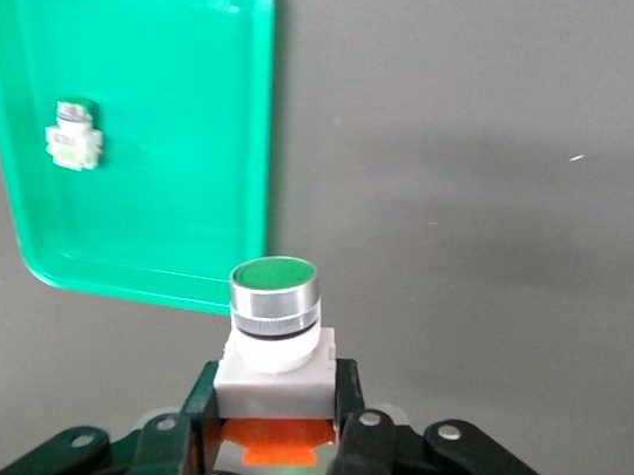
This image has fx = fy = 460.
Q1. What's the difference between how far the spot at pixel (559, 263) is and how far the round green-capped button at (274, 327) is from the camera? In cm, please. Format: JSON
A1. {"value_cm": 30.2}

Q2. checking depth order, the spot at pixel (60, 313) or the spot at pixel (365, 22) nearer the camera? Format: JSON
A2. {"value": "spot at pixel (365, 22)"}

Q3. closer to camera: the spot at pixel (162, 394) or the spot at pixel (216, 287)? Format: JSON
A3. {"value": "spot at pixel (216, 287)"}

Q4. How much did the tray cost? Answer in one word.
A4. Unknown

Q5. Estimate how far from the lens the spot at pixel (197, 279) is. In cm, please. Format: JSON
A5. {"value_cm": 49.5}

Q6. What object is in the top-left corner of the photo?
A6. A green plastic tray

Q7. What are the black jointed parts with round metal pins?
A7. The gripper's fingers

